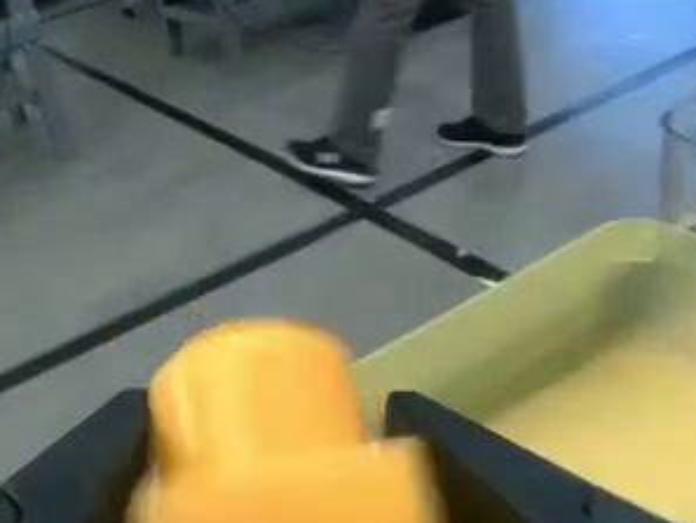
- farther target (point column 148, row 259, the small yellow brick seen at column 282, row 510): point column 148, row 259
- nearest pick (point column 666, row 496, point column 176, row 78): point column 666, row 496
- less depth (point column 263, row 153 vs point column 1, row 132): point column 263, row 153
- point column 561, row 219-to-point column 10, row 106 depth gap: 4 feet
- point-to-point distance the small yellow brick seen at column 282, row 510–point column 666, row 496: 1 foot
